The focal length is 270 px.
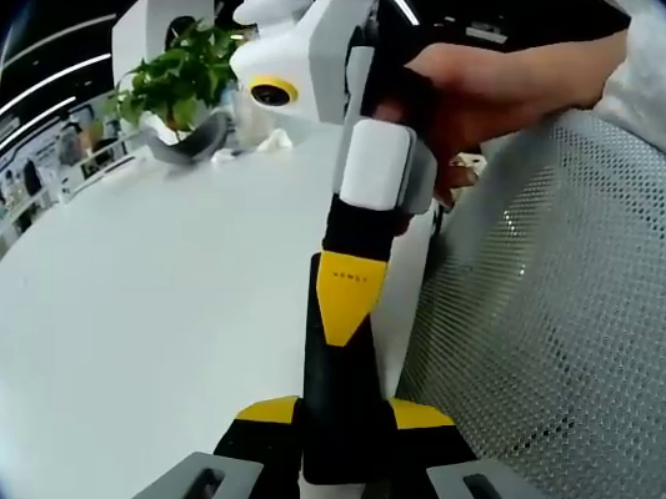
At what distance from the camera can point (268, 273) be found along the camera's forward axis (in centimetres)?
20.2

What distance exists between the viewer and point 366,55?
0.079 metres

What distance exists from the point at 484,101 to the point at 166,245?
11.71 inches

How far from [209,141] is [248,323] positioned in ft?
1.530

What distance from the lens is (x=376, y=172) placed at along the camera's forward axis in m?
0.086

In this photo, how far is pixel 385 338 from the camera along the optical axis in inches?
5.98

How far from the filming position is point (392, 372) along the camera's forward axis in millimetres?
133

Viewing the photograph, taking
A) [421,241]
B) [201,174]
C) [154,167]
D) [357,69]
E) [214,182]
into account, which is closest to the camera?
[357,69]

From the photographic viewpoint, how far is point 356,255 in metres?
0.097

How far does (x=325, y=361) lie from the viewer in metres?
0.117

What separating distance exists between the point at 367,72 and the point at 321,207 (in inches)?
7.99

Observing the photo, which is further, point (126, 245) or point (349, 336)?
point (126, 245)

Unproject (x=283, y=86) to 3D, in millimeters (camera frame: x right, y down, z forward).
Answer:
(-28, -88, 121)

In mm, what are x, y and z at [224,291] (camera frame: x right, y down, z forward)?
(-83, 31, 188)

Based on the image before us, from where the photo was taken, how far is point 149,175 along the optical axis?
465 millimetres

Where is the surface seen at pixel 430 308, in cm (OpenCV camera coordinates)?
(7.1, 4.3, 18.1)

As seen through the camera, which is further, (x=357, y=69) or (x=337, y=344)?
(x=337, y=344)

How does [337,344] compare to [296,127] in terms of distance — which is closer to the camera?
[337,344]

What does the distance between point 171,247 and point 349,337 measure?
0.221 m

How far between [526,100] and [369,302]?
135mm

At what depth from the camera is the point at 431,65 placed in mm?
92

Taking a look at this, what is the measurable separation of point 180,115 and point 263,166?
25.6cm

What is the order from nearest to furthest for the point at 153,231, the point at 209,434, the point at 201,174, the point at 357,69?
1. the point at 357,69
2. the point at 209,434
3. the point at 153,231
4. the point at 201,174
